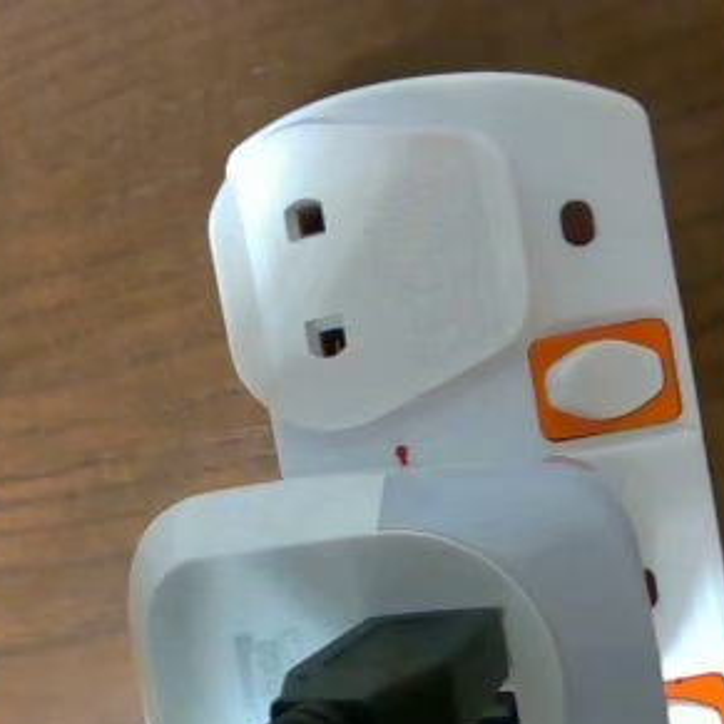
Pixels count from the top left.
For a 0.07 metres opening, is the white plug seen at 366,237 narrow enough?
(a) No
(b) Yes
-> (b) Yes
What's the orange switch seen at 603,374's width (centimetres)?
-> 2.1 centimetres
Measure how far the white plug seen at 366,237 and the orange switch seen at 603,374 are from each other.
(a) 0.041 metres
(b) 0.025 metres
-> (a) 0.041 metres
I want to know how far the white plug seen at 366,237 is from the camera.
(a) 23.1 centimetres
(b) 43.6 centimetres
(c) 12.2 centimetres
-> (c) 12.2 centimetres
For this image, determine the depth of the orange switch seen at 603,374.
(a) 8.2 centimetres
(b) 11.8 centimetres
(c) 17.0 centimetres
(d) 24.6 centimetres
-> (b) 11.8 centimetres
